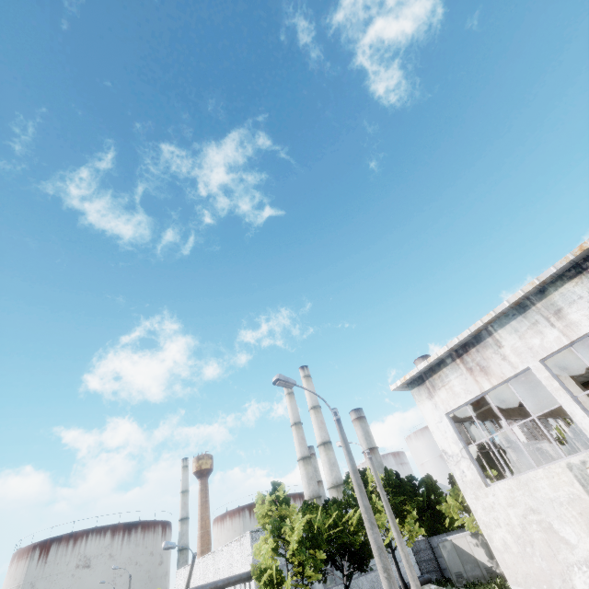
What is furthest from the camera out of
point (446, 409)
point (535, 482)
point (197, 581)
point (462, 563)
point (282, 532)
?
point (197, 581)

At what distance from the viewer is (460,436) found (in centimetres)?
1164

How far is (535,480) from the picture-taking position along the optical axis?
935 cm

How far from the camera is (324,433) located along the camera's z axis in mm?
50031

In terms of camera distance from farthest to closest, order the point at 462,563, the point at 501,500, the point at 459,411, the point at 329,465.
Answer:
the point at 329,465, the point at 462,563, the point at 459,411, the point at 501,500

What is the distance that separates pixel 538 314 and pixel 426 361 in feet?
14.5

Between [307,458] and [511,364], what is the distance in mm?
50555

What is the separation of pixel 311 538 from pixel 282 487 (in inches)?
151

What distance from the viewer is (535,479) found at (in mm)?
9352

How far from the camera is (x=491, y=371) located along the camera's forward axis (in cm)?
1098

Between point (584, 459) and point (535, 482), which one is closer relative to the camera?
point (584, 459)

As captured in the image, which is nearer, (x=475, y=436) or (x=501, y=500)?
(x=501, y=500)

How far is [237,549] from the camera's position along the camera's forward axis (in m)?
27.2

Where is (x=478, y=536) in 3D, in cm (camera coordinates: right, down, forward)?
(1673, 2201, 2683)

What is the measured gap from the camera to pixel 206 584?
68.6 feet

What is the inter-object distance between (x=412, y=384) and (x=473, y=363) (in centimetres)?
300

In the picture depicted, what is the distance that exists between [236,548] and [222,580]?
677 cm

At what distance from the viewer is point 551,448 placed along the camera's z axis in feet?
52.4

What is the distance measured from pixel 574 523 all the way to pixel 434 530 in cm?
3695

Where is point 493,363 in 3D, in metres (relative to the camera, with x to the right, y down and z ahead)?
(7.43, 2.59, 10.98)

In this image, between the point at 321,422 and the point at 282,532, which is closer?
the point at 282,532

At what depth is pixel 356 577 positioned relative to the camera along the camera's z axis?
1091 inches

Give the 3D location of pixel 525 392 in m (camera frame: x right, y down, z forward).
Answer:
(14.98, 6.34, 19.06)
